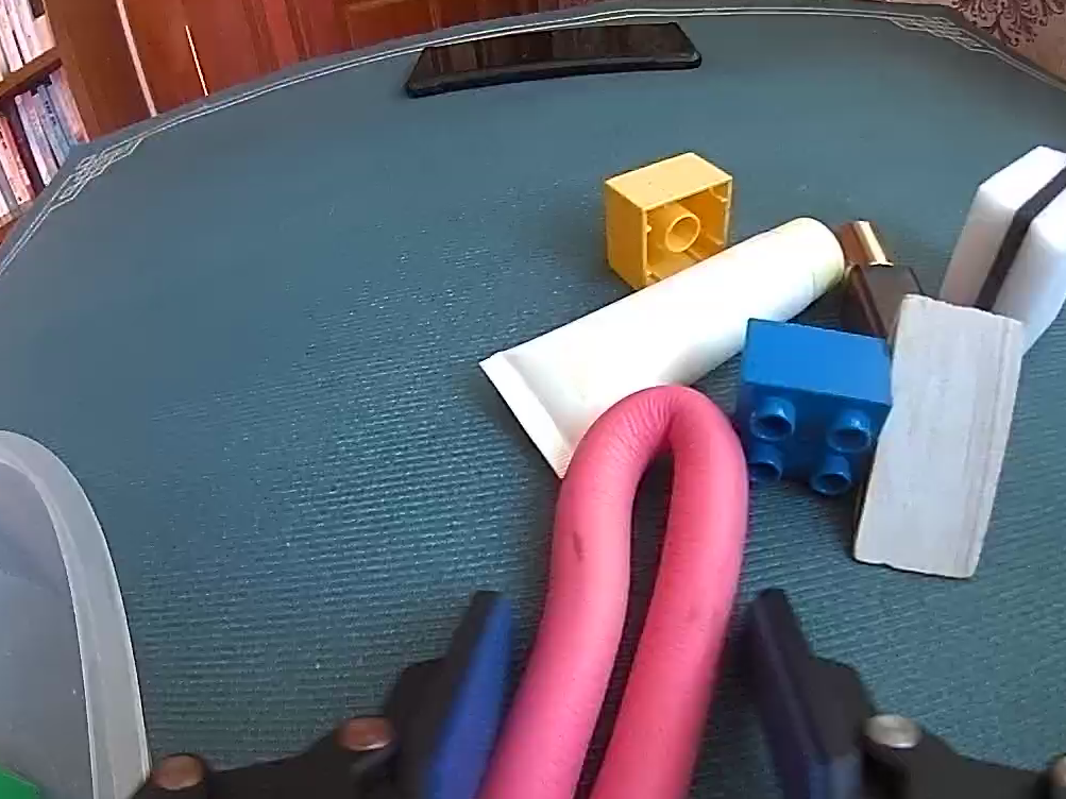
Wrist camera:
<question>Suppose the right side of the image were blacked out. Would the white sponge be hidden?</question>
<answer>yes</answer>
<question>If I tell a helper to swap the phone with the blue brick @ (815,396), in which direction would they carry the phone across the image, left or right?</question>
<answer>right</answer>
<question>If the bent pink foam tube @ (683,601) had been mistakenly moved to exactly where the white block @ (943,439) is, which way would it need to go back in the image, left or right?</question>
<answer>left</answer>
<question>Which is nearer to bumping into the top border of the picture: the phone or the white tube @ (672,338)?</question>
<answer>the phone</answer>
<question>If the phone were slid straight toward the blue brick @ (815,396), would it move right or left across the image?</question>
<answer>right</answer>
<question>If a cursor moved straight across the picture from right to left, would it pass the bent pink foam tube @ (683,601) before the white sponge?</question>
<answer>no</answer>
